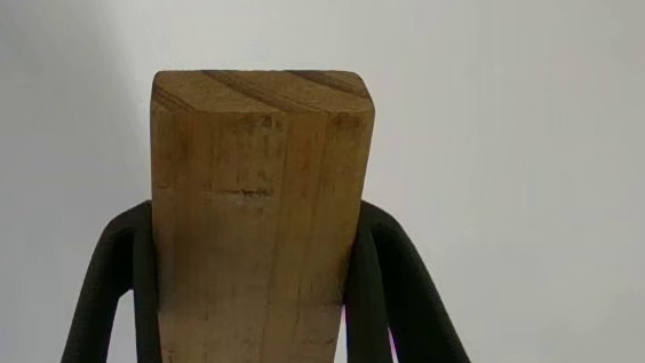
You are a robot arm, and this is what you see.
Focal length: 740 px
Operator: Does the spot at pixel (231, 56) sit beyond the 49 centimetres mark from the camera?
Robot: no
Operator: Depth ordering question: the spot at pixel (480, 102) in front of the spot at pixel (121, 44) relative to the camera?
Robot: no
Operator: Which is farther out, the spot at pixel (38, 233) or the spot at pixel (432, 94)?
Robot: the spot at pixel (432, 94)
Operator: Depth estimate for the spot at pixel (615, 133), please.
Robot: 42.5 centimetres
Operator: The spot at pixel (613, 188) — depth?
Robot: 43.3 centimetres
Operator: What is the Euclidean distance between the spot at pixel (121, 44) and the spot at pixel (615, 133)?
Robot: 26.1 centimetres
